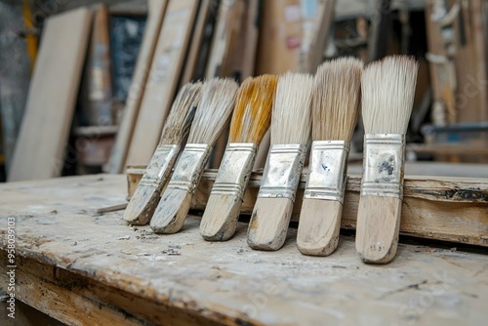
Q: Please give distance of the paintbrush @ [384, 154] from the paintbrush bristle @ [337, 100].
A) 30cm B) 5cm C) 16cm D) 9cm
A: D
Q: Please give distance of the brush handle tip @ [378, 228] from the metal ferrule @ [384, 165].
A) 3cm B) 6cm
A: B
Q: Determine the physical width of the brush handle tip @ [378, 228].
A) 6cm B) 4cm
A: B
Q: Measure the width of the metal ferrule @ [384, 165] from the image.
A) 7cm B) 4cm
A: B
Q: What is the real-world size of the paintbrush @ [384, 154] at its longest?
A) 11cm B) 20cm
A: B
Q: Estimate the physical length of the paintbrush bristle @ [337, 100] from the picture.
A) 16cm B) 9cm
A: B
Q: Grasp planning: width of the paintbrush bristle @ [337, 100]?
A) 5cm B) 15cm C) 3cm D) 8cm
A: A
